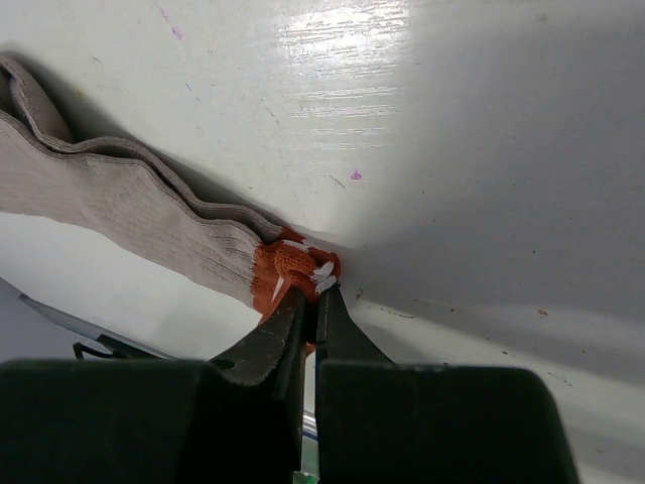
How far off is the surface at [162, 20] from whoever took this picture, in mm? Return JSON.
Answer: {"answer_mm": 89}
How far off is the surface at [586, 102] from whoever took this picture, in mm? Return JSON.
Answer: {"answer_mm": 65}
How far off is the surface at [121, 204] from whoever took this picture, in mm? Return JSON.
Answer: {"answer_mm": 155}
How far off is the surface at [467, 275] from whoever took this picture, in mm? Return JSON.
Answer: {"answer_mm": 114}
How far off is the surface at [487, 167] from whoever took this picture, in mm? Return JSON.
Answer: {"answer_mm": 83}
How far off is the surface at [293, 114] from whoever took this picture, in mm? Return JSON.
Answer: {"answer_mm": 94}
